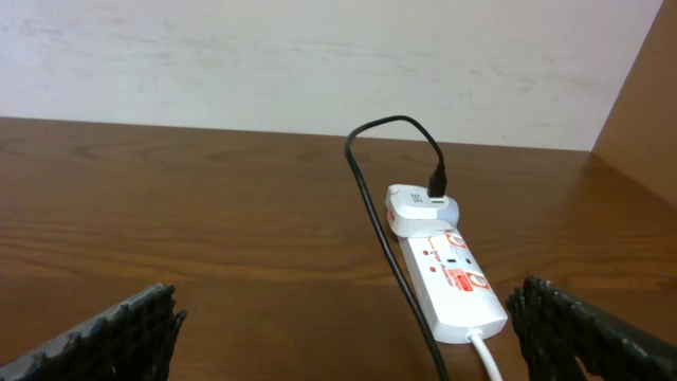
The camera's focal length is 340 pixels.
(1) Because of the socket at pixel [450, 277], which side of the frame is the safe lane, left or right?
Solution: left
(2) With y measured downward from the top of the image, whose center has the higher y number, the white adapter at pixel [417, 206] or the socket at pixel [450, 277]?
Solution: the socket
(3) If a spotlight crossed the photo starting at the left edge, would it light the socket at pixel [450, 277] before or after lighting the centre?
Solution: after
